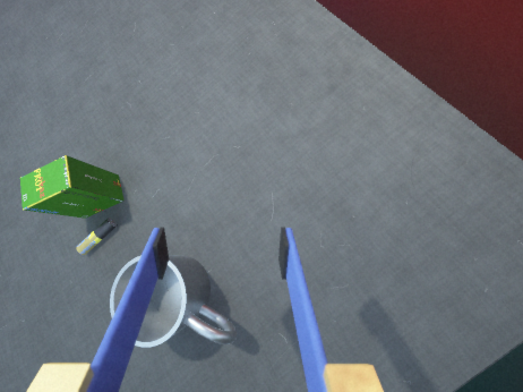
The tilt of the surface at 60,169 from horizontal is 1 deg.
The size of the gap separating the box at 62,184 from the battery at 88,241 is 1.5 centimetres.
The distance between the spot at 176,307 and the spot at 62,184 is 16.5 centimetres.
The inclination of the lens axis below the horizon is 75 deg.
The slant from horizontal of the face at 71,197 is 90 deg.
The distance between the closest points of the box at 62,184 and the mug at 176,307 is 9.0 centimetres.
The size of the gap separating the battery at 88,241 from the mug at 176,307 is 7.3 centimetres.
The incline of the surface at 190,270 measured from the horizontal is 87 deg.
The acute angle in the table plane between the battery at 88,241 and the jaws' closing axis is 40 deg.
